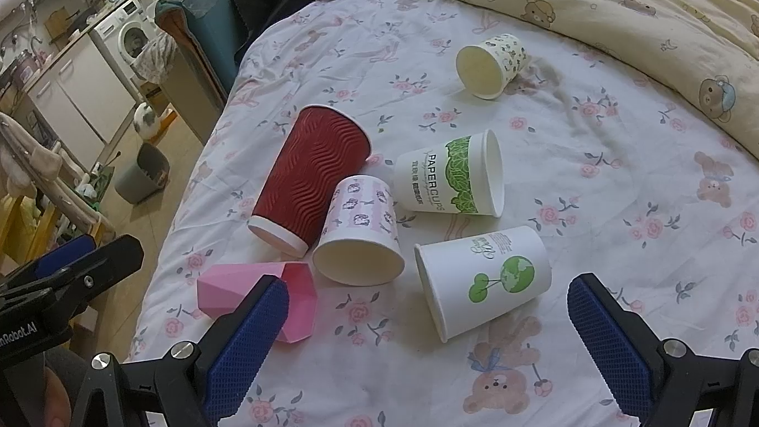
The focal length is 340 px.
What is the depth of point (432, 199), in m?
0.276
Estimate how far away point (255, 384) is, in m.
0.217
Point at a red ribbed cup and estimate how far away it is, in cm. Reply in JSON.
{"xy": [326, 148], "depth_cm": 29.6}
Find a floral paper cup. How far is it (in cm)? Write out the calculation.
Position in the image: (452, 178)
Edges: (448, 142), (448, 213)
Apparent size = 213 - 142 = 71 px
Physical size ≈ 5.7 cm
Depth = focal length × physical size / apparent size = 340 × 5.7 / 71 = 27.3 cm
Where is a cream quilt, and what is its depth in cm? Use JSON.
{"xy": [695, 5], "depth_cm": 36.4}
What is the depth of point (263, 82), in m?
0.504
